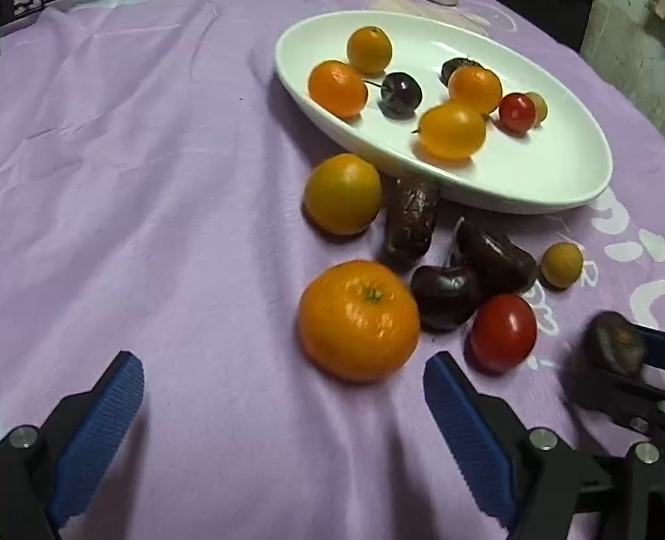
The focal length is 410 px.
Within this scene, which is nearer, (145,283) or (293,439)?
(293,439)

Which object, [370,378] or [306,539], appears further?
[370,378]

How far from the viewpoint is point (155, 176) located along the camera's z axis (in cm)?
19.5

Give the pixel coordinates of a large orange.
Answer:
(358, 318)

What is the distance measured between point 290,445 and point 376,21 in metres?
0.349

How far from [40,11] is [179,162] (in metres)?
0.419

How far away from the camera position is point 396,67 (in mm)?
308

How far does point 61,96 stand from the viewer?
23.0cm

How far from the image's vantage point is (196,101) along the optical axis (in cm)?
24.3

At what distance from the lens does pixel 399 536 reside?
117mm

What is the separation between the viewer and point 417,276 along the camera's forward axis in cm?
16.6

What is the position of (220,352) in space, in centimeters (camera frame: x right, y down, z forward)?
(-4.1, 3.2, 14.7)

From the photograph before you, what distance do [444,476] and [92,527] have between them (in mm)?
125

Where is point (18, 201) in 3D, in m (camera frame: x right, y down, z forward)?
(-0.170, -0.036, 0.171)

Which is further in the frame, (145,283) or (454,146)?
(454,146)

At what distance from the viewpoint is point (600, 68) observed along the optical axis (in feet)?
4.224

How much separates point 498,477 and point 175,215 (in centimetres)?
16.9

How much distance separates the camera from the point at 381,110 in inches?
10.25
